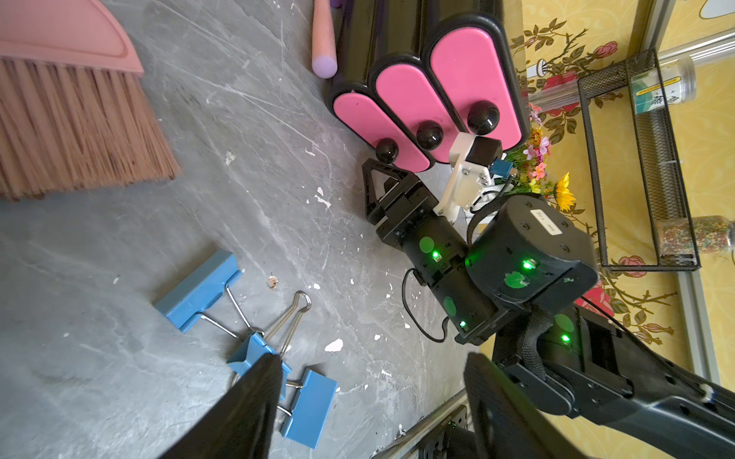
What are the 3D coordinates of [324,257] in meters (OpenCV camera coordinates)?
(-0.048, 0.036, 0.278)

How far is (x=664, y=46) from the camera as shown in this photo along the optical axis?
579 mm

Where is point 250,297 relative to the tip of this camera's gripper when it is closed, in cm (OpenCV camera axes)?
(-9.8, 0.7, 11.5)

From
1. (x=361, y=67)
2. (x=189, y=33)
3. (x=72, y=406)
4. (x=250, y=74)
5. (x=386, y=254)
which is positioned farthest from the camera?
(x=386, y=254)

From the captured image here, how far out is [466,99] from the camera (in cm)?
25.7

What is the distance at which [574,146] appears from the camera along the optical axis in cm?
69.7

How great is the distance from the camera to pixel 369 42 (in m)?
0.28

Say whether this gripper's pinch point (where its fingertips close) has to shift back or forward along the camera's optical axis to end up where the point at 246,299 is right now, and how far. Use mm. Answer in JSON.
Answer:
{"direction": "forward", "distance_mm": 113}

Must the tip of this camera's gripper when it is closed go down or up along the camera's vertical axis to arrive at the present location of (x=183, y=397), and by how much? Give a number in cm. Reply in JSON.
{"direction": "down", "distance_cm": 5.9}

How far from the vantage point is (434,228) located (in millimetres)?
252

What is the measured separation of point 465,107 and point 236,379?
311 mm

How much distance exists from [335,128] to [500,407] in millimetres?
294

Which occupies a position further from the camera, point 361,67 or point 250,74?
point 361,67

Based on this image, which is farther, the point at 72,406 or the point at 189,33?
the point at 189,33

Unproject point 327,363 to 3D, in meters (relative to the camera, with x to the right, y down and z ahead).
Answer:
(-0.044, 0.139, 0.269)

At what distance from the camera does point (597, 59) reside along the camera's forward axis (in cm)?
64.0

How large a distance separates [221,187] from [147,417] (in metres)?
0.15

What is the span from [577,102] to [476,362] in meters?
0.89

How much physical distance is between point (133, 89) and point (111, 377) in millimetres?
159

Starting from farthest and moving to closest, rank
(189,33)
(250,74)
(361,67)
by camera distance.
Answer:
1. (361,67)
2. (250,74)
3. (189,33)

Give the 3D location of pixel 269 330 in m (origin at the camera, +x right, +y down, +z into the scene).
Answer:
(-0.086, 0.087, 0.222)

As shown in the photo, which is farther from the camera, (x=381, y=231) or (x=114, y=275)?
(x=381, y=231)

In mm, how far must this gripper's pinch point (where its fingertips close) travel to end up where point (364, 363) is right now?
245

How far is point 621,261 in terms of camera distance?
0.59 m

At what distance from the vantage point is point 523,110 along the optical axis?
0.27m

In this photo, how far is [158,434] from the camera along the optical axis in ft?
0.52

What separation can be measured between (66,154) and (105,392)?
0.402ft
